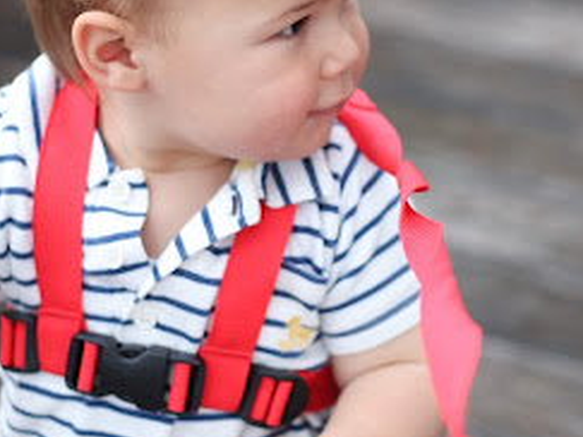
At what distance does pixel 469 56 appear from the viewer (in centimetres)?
221

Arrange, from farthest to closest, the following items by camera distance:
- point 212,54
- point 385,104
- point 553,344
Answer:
point 385,104 > point 553,344 > point 212,54

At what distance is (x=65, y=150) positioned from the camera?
0.90 meters

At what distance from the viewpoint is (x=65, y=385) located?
3.02ft

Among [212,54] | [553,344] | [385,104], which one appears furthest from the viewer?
[385,104]

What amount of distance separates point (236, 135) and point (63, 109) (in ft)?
0.37

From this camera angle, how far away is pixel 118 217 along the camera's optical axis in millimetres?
899

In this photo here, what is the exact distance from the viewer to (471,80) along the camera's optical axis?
2166 mm

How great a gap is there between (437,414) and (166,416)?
5.7 inches

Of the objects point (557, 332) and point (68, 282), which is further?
point (557, 332)

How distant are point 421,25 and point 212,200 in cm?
143

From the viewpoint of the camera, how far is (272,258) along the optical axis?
2.90ft

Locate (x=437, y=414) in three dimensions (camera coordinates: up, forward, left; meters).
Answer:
(-0.11, 0.91, -0.08)

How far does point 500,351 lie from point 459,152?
0.38 meters

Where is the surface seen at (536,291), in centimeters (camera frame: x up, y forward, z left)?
(-8, 181, -26)

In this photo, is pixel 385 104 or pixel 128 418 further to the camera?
pixel 385 104

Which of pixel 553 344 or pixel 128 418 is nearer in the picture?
pixel 128 418

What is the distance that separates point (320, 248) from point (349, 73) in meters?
0.10

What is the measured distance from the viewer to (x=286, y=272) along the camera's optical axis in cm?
90

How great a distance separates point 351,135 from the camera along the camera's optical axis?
0.93 m

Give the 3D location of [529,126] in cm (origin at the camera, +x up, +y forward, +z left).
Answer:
(11, 208, -30)

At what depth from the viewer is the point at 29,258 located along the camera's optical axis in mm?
922

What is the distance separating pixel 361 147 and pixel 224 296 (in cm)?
11
